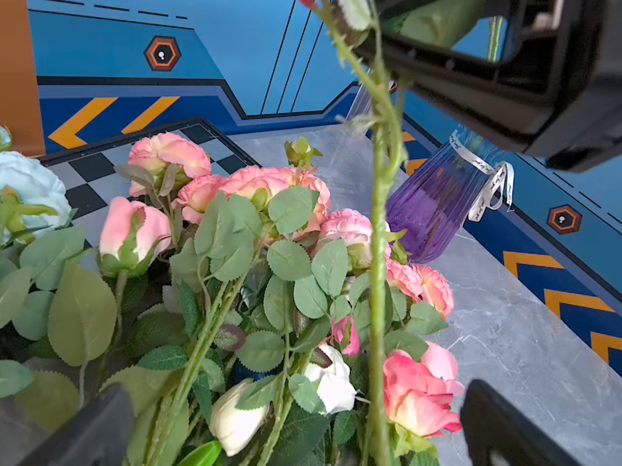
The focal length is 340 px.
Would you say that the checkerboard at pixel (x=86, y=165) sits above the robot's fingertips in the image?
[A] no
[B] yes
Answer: [B]
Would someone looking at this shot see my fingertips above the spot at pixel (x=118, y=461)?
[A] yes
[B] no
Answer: [A]
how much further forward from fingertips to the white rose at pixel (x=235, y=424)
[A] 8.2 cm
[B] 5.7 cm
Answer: [A]
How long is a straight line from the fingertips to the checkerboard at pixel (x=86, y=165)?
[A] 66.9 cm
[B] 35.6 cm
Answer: [B]
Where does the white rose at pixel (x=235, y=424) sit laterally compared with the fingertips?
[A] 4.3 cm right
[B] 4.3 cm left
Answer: [B]
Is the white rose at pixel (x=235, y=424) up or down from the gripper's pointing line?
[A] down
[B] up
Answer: [A]
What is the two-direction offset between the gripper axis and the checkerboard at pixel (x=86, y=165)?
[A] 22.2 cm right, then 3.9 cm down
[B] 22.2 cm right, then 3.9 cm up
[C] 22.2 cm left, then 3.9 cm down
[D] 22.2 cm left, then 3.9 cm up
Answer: [C]
